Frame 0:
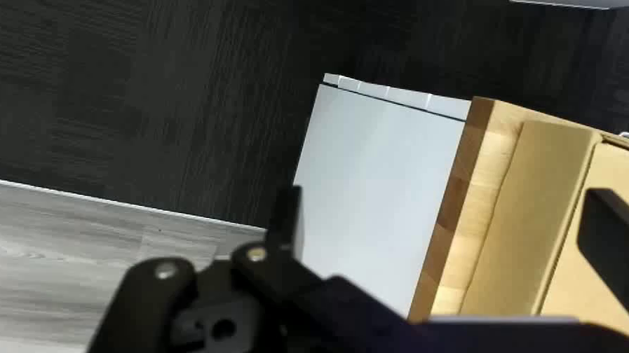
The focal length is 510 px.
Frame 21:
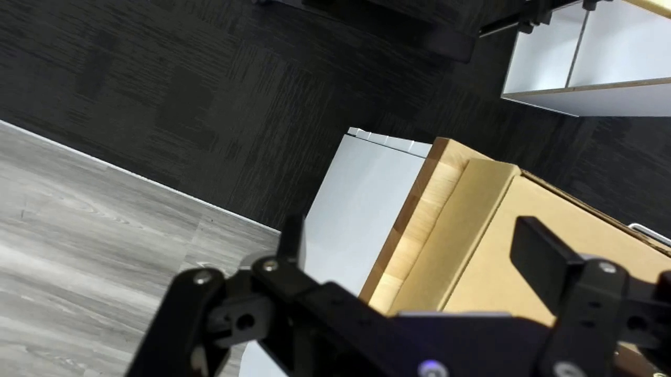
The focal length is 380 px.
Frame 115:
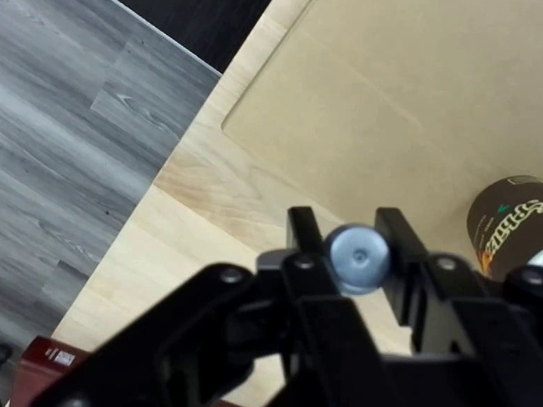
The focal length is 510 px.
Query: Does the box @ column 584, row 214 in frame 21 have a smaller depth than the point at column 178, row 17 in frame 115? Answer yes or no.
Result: Yes
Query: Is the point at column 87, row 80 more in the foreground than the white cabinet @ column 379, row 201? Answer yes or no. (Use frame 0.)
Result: No
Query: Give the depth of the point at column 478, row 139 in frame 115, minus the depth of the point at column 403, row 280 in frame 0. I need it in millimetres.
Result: -213 mm
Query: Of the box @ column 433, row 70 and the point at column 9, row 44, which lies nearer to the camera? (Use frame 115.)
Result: The box @ column 433, row 70
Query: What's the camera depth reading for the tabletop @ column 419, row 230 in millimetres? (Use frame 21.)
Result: 390 mm
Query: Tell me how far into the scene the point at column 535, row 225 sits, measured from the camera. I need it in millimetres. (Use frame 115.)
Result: 259 mm
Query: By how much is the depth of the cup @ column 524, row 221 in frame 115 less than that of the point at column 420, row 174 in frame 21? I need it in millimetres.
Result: 143 mm
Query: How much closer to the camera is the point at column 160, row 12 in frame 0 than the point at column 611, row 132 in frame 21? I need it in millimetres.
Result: 257 mm
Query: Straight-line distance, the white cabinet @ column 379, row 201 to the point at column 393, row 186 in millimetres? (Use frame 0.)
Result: 40 mm
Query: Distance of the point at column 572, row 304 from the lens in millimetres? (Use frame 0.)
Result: 326 mm
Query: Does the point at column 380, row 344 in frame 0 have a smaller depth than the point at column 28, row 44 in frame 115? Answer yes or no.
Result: Yes
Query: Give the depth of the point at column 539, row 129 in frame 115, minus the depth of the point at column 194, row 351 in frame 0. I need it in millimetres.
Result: 202 mm
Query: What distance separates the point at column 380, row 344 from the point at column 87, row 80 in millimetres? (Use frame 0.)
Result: 1175 mm
